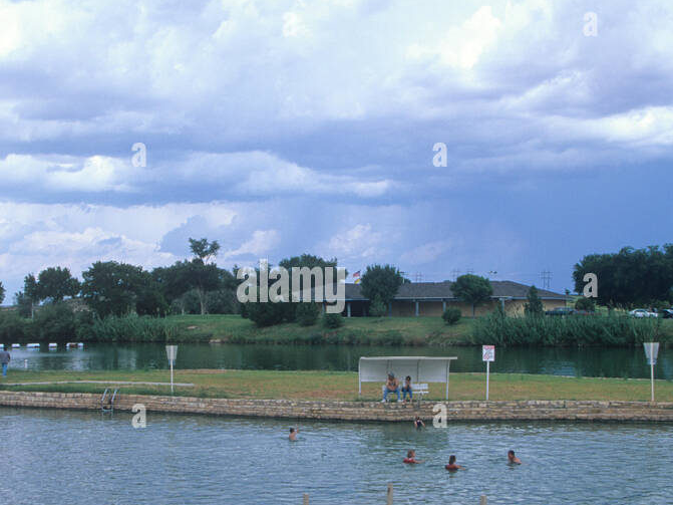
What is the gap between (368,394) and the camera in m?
47.9

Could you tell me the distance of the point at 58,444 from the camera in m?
37.3

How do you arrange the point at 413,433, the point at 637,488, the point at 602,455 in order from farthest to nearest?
the point at 413,433 > the point at 602,455 > the point at 637,488

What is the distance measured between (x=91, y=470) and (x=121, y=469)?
3.52 ft

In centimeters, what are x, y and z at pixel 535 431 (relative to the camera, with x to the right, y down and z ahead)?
(911, 823, 4088)

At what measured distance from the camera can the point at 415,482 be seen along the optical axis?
1141 inches

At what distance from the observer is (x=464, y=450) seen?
3548cm

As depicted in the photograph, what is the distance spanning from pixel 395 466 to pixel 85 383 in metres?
28.9

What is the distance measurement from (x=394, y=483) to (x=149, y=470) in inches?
352

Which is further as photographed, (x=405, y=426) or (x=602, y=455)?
(x=405, y=426)

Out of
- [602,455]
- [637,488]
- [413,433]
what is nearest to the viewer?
[637,488]

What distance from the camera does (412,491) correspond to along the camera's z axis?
90.3ft

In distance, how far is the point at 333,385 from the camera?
53.3m

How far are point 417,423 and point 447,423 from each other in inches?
103

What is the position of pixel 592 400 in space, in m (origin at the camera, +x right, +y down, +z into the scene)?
(12.93, 7.52, 45.35)

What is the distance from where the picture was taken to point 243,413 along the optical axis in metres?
46.0

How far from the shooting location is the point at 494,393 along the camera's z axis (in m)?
48.7

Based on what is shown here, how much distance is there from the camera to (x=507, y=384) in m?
53.5

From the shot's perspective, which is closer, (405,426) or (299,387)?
(405,426)

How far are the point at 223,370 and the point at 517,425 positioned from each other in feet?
94.4

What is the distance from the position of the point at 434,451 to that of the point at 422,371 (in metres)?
11.8

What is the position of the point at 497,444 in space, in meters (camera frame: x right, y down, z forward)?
(6.75, 8.04, 37.10)
